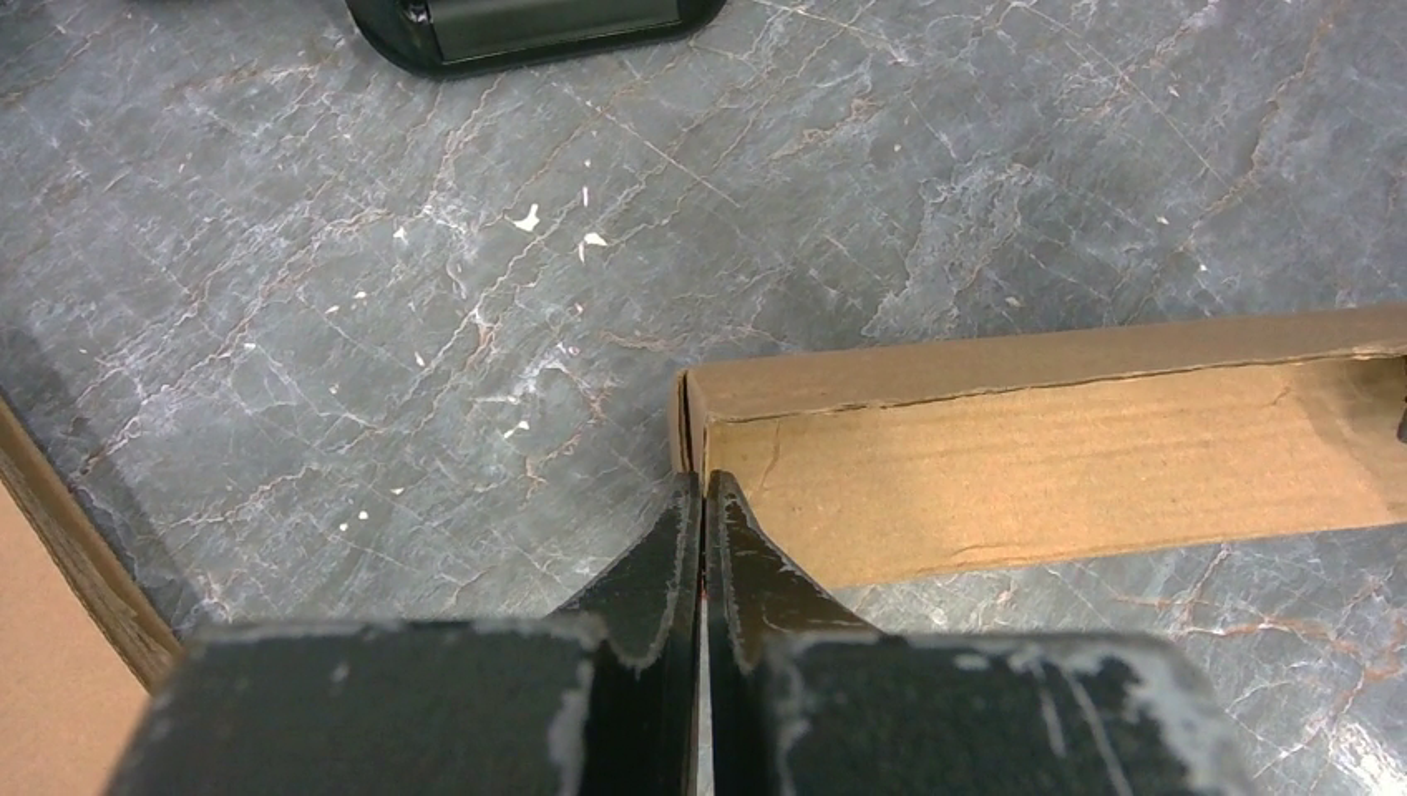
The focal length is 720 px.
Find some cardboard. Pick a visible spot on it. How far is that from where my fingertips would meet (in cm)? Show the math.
Where the fingertips would meet: pixel (705, 490), depth ~ 14.9 cm
Cardboard: pixel (999, 451), depth ~ 16.5 cm
Forward = object depth - fingertip depth = 16.5 - 14.9 = 1.6 cm
Right of the fingertips ~ 6.7 cm
Down from the fingertips ~ -0.7 cm
Total distance = sqrt(forward**2 + right**2 + down**2) = sqrt(1.6**2 + 6.7**2 + (-0.7)**2) = 6.9 cm
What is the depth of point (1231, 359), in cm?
16.3
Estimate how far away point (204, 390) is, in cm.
24.4
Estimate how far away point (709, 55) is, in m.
0.279
